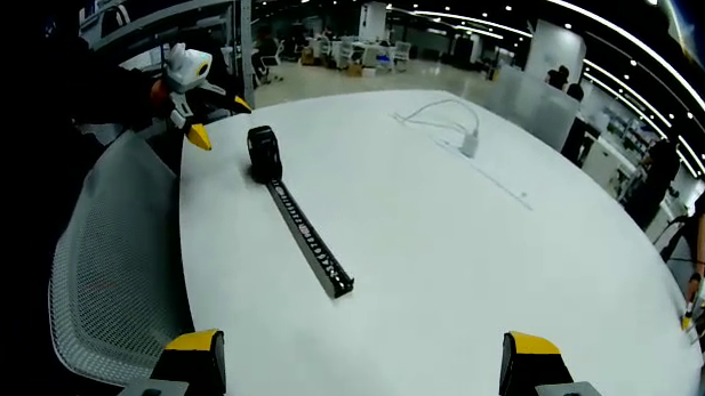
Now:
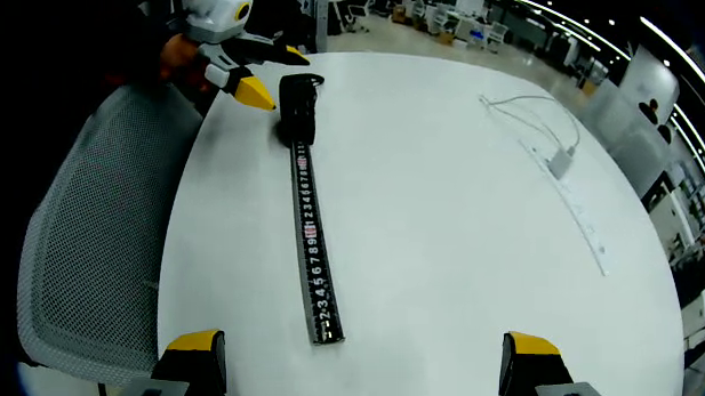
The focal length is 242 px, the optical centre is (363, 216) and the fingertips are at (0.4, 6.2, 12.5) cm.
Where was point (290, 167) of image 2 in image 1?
[271, 198]
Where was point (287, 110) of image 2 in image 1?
[257, 156]
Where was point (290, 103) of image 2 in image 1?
[259, 150]
